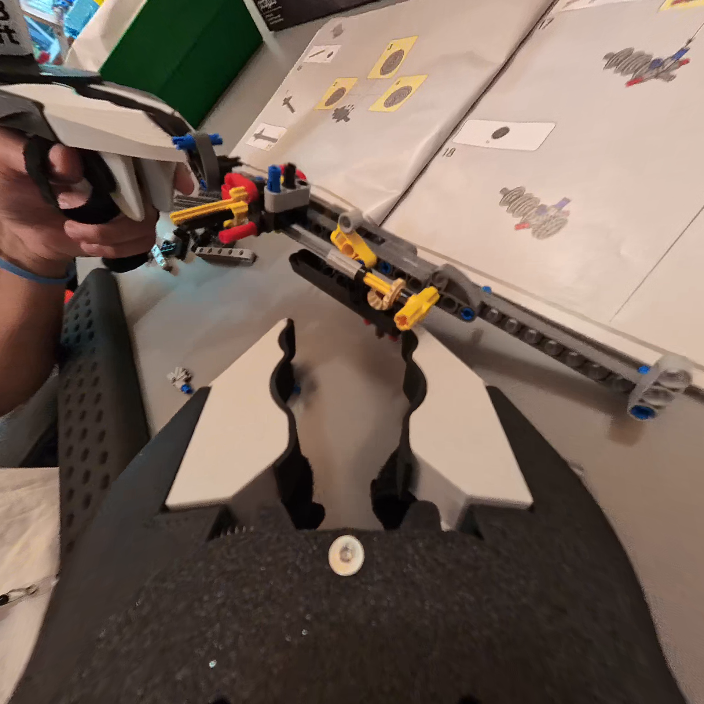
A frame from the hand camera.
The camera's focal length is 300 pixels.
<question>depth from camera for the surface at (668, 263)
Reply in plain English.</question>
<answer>Relative to the camera, the surface at (668, 263) sits at a depth of 11.6 centimetres.</answer>
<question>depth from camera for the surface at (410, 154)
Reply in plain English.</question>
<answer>Relative to the camera, the surface at (410, 154) sits at a depth of 18.8 centimetres.</answer>
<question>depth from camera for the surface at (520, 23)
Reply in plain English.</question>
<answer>Relative to the camera, the surface at (520, 23) sits at a depth of 18.0 centimetres.</answer>
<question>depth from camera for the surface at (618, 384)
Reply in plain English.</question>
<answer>Relative to the camera, the surface at (618, 384) sits at a depth of 10.0 centimetres.</answer>
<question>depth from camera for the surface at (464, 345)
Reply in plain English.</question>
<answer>Relative to the camera, the surface at (464, 345) sits at a depth of 14.8 centimetres.</answer>
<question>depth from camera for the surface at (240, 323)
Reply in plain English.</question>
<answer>Relative to the camera, the surface at (240, 323) sits at a depth of 23.8 centimetres.</answer>
